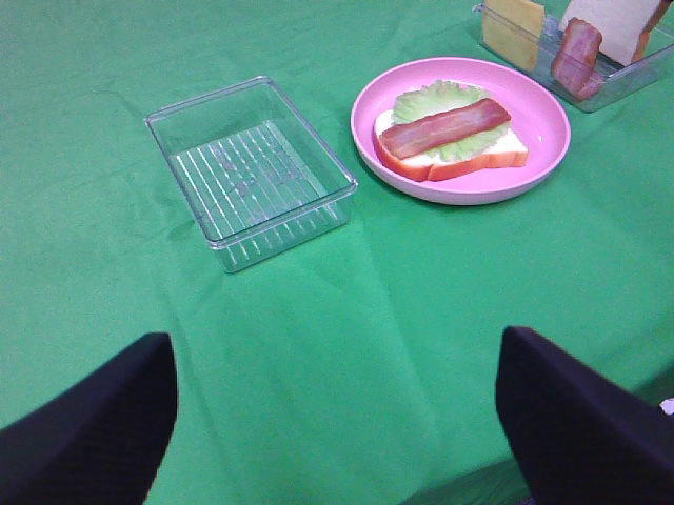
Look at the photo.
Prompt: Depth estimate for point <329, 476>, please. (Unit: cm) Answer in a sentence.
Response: Looking through the camera, point <329, 476> is about 33.3 cm away.

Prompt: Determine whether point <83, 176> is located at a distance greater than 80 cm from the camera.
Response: No.

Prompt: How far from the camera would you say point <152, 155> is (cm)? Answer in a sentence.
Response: The range from the camera to point <152, 155> is 54.0 cm.

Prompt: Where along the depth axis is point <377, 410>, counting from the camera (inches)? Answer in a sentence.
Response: From the viewpoint of this photo, point <377, 410> is 14.1 in away.

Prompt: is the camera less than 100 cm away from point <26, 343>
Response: Yes.

